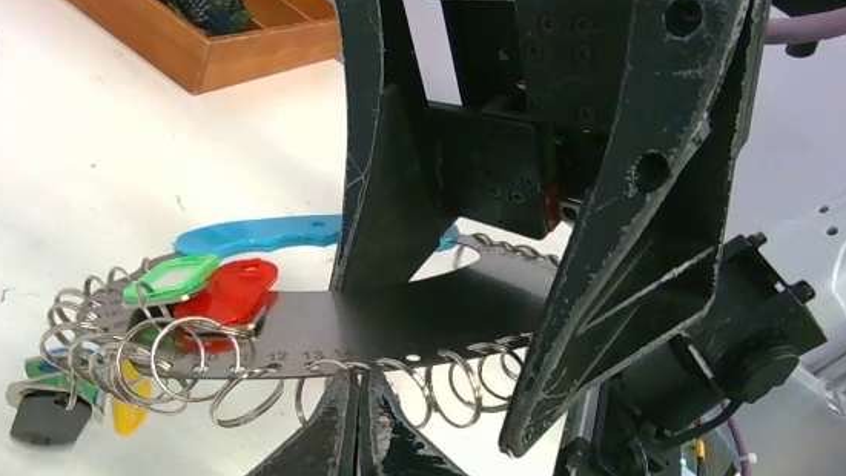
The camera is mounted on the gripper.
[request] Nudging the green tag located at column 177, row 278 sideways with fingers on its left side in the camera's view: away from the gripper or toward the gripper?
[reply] toward the gripper
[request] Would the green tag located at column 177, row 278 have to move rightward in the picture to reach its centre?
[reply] yes
